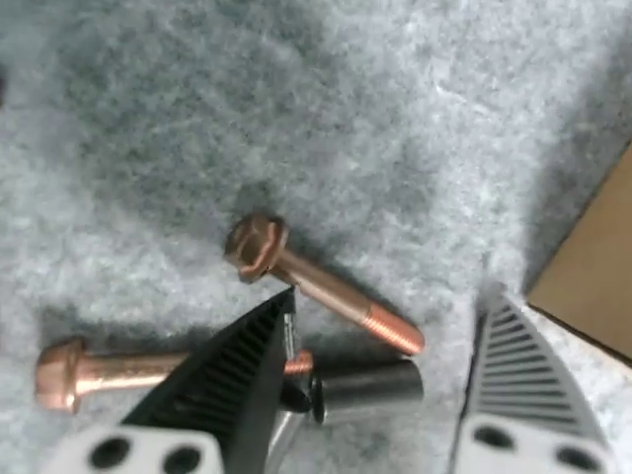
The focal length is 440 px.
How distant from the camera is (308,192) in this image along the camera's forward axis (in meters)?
0.13

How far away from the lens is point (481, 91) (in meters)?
0.14

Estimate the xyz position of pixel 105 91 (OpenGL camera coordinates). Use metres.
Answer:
(-0.051, 0.035, -0.108)

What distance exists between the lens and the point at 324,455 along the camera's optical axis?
0.498ft

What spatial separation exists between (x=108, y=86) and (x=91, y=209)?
0.03 meters

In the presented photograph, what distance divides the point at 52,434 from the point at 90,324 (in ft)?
0.11

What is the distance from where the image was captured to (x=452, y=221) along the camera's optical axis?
14.6 centimetres

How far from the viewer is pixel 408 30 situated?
0.13m

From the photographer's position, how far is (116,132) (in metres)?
0.11

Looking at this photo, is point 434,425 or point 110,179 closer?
point 110,179

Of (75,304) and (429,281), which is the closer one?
(75,304)

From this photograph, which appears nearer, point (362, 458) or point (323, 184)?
point (323, 184)

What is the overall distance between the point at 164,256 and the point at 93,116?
0.128 feet

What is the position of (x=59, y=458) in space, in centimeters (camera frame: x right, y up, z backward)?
(-4.1, -3.6, -7.1)

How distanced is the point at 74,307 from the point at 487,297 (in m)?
0.13

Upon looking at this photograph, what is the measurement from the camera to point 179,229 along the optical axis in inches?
4.74

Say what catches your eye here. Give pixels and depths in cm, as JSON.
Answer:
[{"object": "loose sleeve", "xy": [367, 387], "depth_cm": 13.5}, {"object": "hex bolt", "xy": [322, 286], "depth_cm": 12.7}]

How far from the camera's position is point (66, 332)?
0.12 m
